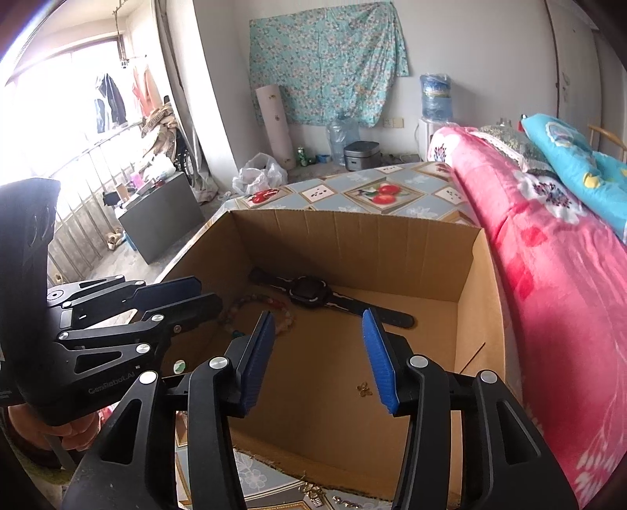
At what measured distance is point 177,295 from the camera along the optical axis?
15.3 centimetres

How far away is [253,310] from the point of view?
304mm

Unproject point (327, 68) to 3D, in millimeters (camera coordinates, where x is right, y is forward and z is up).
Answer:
(57, 1504, 1533)

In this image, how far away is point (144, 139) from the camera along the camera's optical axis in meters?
1.468

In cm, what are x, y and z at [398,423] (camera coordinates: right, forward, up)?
(7.1, 17.4, -15.2)

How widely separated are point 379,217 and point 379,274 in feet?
0.250

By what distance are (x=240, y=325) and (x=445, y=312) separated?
0.826 ft

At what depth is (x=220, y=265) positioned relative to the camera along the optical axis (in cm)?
28.8

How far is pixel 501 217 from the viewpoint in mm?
336

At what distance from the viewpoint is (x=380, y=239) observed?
0.247 m

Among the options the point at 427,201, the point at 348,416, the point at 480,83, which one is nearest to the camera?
the point at 348,416

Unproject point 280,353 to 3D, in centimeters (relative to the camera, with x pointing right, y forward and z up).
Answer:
(-4.5, 25.2, -10.7)

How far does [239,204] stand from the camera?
1.836ft

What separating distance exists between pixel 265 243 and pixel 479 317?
0.263 m

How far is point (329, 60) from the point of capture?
145.4cm

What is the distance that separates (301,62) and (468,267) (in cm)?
208.3

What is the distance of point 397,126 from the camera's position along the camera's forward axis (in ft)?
5.728

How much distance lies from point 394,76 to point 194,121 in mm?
1615

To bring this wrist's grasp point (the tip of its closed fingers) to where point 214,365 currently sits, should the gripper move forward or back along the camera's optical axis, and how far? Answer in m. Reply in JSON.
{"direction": "back", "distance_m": 0.057}

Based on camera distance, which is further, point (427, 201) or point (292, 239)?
point (427, 201)

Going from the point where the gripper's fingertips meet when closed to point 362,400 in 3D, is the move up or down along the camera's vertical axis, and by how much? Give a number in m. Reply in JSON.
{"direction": "down", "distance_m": 0.100}

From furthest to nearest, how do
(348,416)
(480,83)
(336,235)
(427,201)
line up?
(480,83) > (427,201) > (336,235) > (348,416)

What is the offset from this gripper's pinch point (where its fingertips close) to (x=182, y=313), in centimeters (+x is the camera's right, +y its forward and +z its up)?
(-8.2, -0.7, 0.4)

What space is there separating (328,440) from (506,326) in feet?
0.781

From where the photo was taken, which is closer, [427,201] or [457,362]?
[457,362]

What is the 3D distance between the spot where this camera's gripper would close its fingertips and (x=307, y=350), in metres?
0.138

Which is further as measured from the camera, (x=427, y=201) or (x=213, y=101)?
(x=213, y=101)
